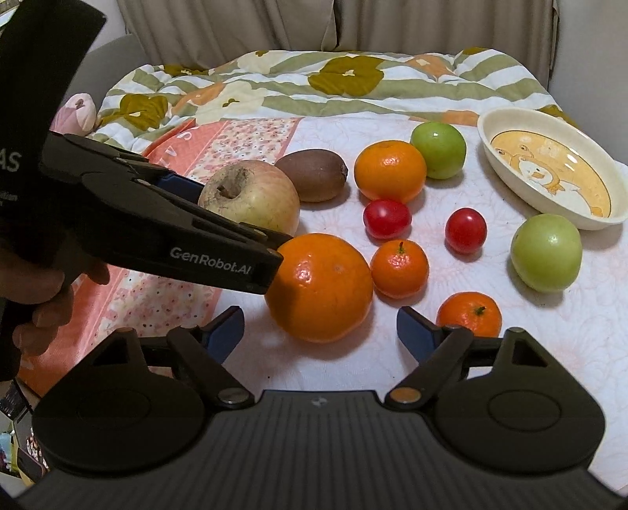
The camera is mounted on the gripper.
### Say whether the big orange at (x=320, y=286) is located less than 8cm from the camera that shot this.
nope

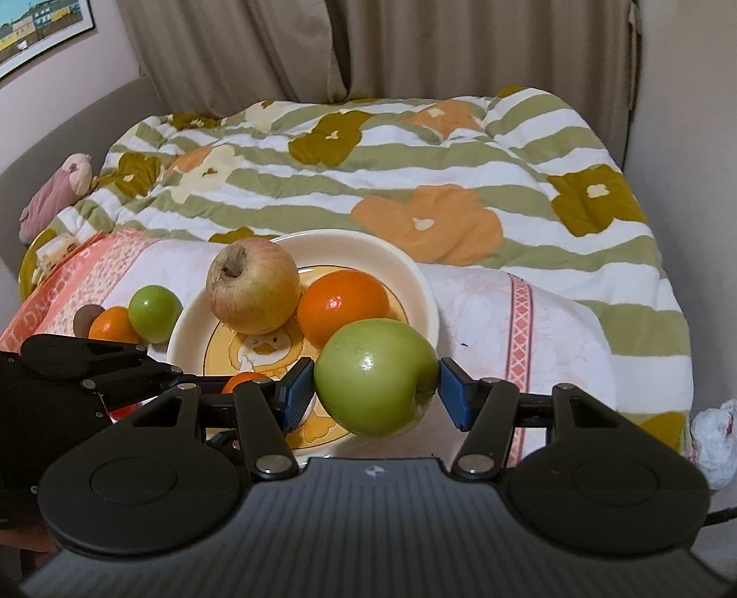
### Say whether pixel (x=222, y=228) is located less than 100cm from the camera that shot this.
yep

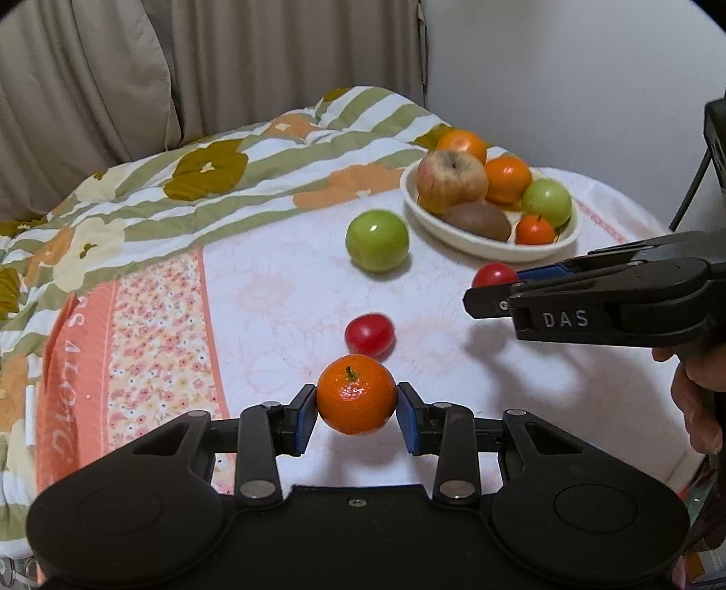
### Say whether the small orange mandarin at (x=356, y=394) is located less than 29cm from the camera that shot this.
yep

